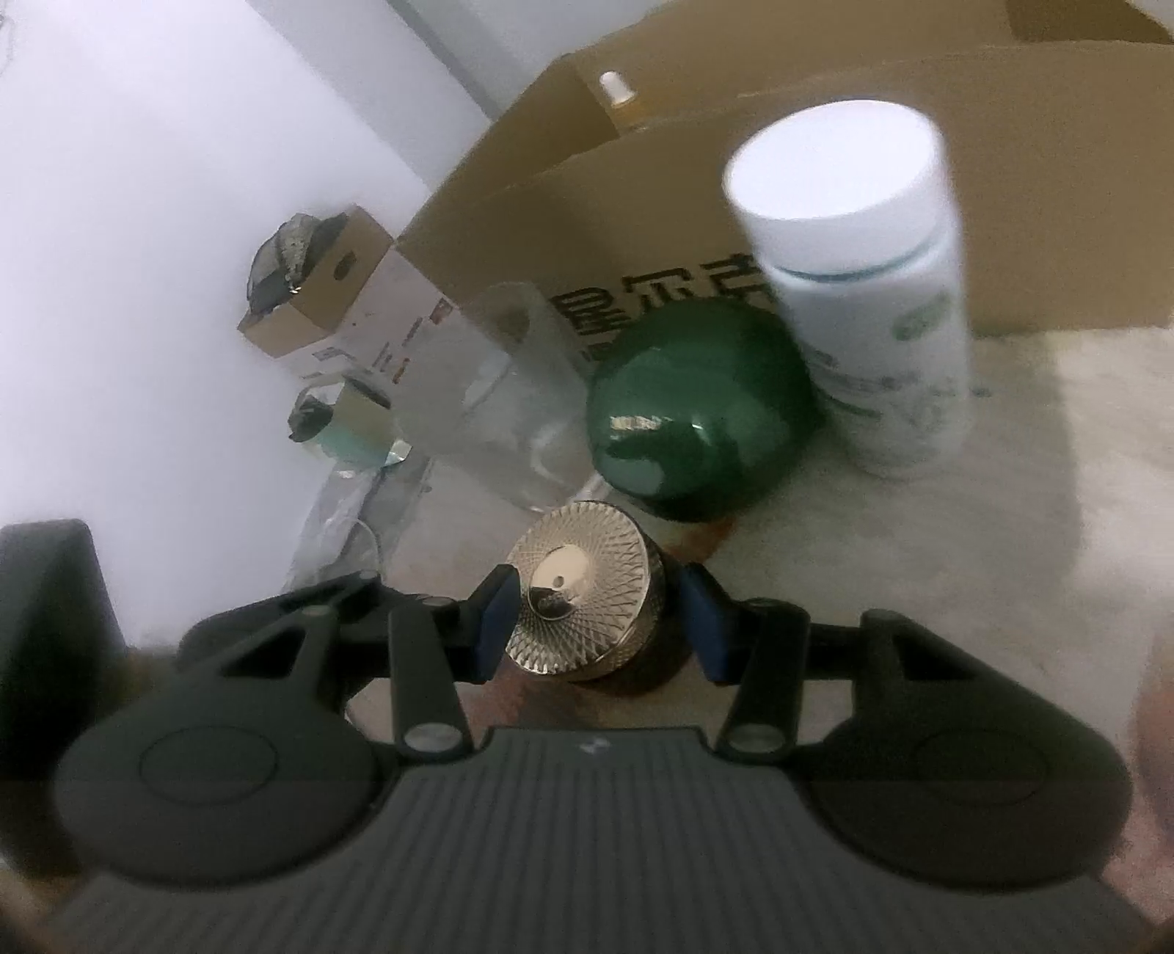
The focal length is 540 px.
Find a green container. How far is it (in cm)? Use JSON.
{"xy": [703, 412], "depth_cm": 15.8}
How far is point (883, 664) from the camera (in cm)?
6.7
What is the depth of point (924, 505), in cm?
15.4
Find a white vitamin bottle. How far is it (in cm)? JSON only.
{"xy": [841, 197], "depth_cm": 9.2}
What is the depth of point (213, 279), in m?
1.204
